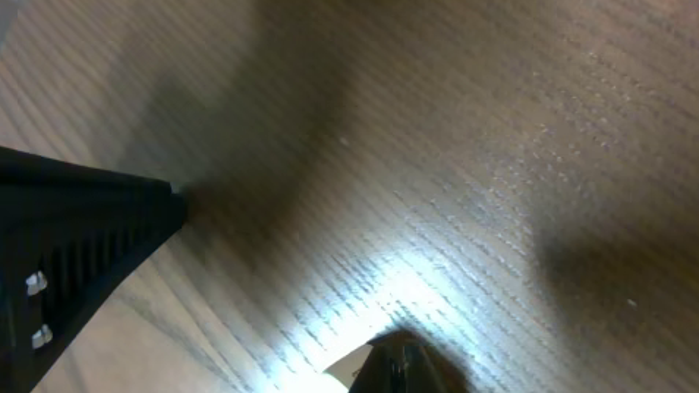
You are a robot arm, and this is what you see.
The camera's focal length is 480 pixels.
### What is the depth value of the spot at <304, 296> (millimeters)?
164 mm

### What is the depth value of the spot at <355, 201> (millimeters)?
157 mm

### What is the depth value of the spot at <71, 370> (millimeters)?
213 mm

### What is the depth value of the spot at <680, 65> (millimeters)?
119 mm

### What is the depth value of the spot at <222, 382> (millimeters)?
177 mm

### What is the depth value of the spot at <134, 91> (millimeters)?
200 mm

